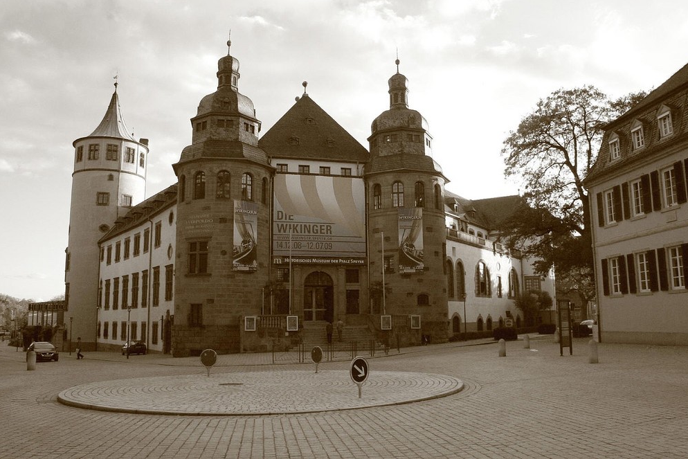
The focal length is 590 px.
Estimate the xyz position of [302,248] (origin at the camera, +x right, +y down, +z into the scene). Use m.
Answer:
(-2.86, 1.34, 40.91)

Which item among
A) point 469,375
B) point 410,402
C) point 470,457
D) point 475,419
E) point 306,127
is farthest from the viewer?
point 306,127

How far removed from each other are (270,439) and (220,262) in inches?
1135

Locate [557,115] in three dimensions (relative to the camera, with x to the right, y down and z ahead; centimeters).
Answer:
(1368, -732, 3776)

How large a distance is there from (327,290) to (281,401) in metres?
28.5

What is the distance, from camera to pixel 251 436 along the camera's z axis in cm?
960

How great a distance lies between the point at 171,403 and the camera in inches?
520

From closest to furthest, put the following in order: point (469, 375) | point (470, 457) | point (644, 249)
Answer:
point (470, 457) → point (469, 375) → point (644, 249)

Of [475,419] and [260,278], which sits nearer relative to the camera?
[475,419]

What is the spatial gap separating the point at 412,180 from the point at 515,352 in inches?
697

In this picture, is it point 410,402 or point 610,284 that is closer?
point 410,402

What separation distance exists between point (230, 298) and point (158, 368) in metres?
10.5

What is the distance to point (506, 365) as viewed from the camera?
21359mm

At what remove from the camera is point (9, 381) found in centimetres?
2011

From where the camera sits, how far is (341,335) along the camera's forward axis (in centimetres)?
3748

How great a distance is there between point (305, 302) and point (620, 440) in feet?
110

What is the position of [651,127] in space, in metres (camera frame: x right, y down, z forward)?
(14.65, -4.88, 28.06)

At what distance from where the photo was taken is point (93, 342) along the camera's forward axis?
199 ft

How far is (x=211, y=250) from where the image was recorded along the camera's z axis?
37.5 metres

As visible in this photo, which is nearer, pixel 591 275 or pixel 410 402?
pixel 410 402

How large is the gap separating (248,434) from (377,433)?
2145mm

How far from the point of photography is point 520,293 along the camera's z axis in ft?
225

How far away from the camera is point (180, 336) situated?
3643cm
